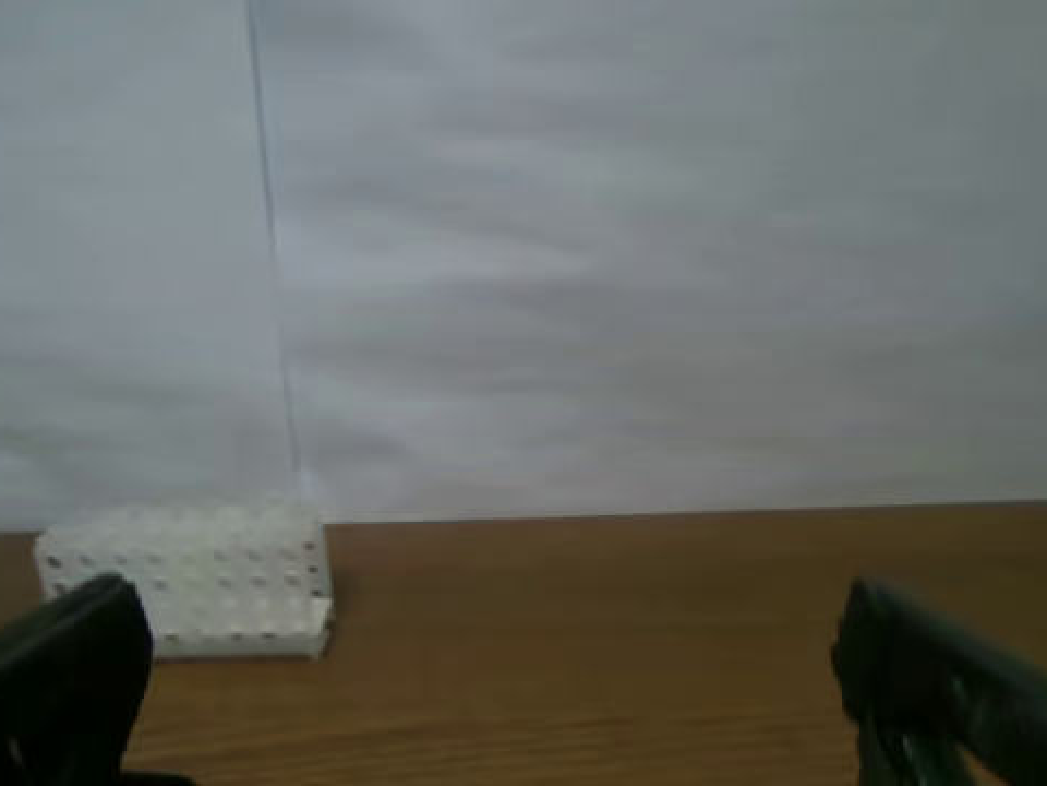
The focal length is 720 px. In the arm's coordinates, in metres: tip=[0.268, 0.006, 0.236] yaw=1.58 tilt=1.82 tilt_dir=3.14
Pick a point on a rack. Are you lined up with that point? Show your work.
Rack: at (188, 579)
Spot straight below the gripper: below the image
Gap right in the image: about -0.216 m
Gap up in the image: about 0.338 m
Image right, in the arm's axes = (cos(yaw), sin(yaw)) = (cos(1.58), sin(1.58)) = (-0.009, 1.000)
Image up, in the arm's axes = (-sin(yaw), cos(yaw)) = (-1.000, -0.009)
Move = gap right * image right + gap up * image up = -0.216 * (-0.009, 1.000) + 0.338 * (-1.000, -0.009) = (-0.336, -0.219) m
New position = tip + move = (0.268, 0.006) + (-0.336, -0.219) = (-0.068, -0.213) m
Distance to move = sqrt((-0.336)^2 + (-0.219)^2) = 0.401 m
Lined up (within 0.02 m)? 0.401 >= 0.02, so no
